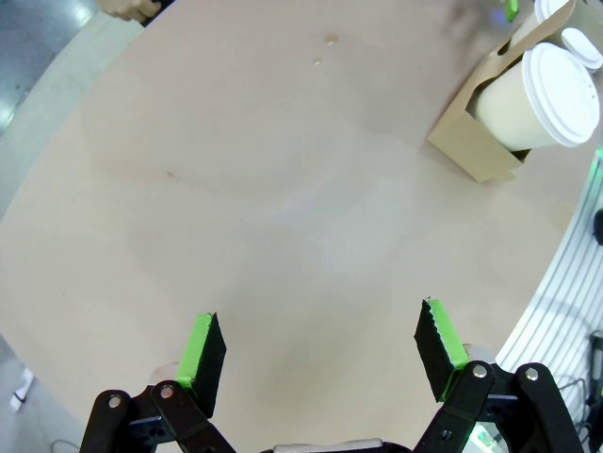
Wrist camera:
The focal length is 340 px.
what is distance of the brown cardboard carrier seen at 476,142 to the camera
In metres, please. about 0.30 m
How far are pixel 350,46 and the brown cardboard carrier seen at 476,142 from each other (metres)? about 0.19 m
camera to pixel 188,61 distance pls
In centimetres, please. about 36 cm
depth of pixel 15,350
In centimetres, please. about 32 cm
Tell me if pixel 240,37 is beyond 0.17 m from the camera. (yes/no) yes
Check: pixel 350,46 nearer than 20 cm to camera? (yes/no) no
